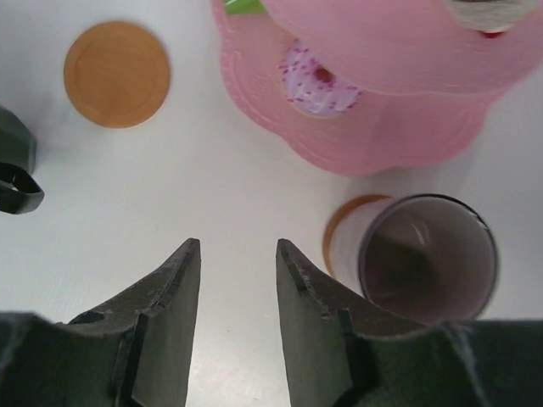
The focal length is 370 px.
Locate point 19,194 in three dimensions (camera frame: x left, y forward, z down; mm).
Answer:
(154, 211, -5)

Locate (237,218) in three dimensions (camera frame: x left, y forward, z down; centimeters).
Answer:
(2.9, 31.4, 1.3)

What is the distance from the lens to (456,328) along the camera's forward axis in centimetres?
3.5

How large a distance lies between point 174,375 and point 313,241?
24.3cm

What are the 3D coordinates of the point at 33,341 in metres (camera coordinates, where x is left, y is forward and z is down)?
(0.022, 0.032, 0.013)

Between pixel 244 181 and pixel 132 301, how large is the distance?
0.778 feet

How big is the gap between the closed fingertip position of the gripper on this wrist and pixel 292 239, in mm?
173

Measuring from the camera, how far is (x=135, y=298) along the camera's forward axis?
83 millimetres

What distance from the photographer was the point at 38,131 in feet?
0.977

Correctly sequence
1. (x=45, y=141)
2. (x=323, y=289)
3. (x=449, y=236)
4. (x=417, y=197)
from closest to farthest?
(x=323, y=289) < (x=417, y=197) < (x=449, y=236) < (x=45, y=141)

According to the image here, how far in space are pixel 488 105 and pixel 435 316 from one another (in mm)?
187

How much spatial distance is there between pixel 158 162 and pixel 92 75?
0.091 meters

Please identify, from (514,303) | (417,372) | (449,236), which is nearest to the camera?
(417,372)

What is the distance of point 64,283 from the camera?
0.300m

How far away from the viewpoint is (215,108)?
31.2cm

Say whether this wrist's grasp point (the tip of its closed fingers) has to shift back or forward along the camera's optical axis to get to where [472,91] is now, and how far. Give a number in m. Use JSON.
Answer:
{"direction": "forward", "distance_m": 0.055}

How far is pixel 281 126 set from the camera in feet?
1.002

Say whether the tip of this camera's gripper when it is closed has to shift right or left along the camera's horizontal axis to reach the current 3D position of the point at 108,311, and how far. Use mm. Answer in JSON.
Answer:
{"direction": "left", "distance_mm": 21}

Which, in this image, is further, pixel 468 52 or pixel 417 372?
pixel 468 52

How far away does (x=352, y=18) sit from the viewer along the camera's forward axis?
0.212 metres

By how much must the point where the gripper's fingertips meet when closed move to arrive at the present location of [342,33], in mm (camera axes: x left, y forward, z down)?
(-53, 61, -113)

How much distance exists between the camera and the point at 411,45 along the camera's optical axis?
0.700 feet

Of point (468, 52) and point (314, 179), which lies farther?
point (314, 179)

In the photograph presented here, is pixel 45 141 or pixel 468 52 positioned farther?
pixel 45 141

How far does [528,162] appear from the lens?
0.338m

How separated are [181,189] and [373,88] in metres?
0.178

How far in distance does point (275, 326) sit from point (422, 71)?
22.5 cm
